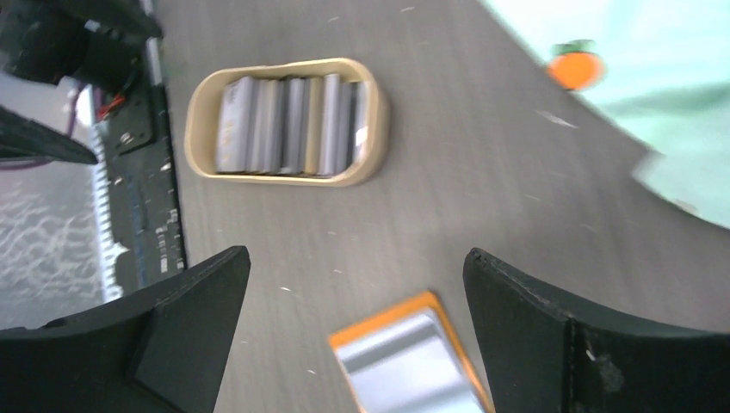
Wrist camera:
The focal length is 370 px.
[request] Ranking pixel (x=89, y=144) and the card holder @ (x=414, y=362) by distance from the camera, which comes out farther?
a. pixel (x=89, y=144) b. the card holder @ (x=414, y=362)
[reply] a.
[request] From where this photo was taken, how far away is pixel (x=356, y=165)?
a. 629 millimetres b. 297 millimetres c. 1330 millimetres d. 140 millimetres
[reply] b.
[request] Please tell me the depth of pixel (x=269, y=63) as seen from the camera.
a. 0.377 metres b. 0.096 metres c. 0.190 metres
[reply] a.
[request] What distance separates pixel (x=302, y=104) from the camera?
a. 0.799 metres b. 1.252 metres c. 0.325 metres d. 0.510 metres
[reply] c.
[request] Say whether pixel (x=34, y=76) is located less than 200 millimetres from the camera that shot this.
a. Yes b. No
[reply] b.
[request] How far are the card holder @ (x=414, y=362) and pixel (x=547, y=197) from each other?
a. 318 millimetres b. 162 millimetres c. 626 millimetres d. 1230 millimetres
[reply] b.
